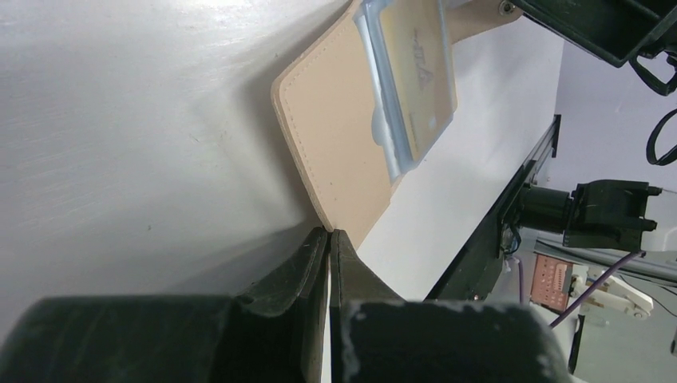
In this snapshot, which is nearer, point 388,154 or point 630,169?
point 388,154

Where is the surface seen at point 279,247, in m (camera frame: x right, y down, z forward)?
(-0.027, 0.022, 0.144)

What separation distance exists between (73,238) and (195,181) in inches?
1.37

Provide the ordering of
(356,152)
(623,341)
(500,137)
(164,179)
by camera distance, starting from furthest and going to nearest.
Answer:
(623,341) > (500,137) > (356,152) > (164,179)

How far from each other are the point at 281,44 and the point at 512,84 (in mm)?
345

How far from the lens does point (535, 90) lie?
485 mm

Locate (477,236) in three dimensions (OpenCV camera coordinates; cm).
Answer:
(15.0, 4.6, 38.5)

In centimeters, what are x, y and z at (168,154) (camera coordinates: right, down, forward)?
(-5.1, -1.2, 10.1)

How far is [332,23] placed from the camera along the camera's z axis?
0.143 m

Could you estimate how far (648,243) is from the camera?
394mm

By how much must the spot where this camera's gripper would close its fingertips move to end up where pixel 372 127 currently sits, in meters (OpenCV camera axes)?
(0.018, -0.048, 0.010)

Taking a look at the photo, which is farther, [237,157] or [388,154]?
[388,154]

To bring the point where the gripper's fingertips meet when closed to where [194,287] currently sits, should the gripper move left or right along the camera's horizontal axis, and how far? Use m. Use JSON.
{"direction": "left", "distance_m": 0.045}

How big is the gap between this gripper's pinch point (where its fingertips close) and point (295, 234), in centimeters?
1.6

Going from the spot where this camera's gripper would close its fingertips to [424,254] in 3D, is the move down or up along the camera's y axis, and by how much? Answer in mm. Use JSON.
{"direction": "down", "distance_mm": 30}

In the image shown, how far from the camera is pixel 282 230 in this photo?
143 mm

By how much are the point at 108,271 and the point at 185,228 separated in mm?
23

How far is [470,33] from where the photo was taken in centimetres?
22.3

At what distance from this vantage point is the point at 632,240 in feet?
1.323

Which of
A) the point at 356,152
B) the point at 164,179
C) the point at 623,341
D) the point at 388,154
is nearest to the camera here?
the point at 164,179

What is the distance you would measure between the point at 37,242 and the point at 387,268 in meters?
0.179

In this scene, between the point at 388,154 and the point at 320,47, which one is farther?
the point at 388,154

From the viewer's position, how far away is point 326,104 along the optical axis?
13.3cm

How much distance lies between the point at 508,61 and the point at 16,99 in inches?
15.29

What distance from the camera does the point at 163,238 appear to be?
10.4cm

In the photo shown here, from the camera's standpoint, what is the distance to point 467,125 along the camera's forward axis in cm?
29.4

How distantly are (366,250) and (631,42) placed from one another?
0.170 metres
